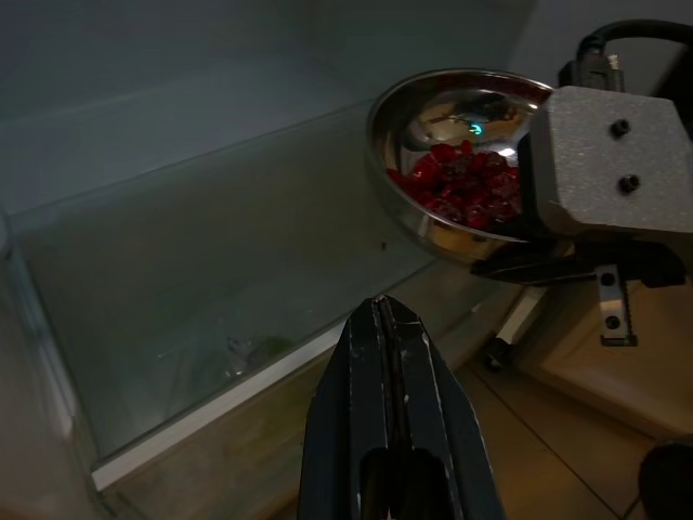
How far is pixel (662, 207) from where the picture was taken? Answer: 13.9 centimeters
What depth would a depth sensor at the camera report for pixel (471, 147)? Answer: 31.3 centimeters
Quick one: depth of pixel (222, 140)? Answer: 50.1 centimeters
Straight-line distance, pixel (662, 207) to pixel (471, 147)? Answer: 18.5 centimeters
